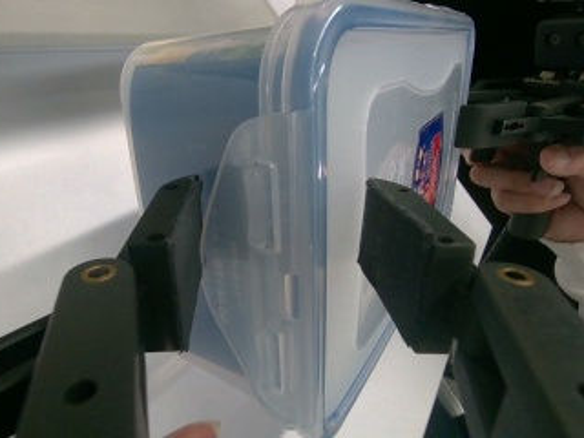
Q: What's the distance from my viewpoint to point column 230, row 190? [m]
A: About 0.109 m.
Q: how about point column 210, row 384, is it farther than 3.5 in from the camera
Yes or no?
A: yes
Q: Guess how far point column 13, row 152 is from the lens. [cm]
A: Around 16.0 cm.
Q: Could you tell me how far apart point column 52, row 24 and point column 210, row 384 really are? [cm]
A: It comes to 19.4 cm.
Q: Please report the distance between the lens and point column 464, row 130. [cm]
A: The depth is 26.1 cm.
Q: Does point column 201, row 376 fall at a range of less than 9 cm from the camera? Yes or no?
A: no
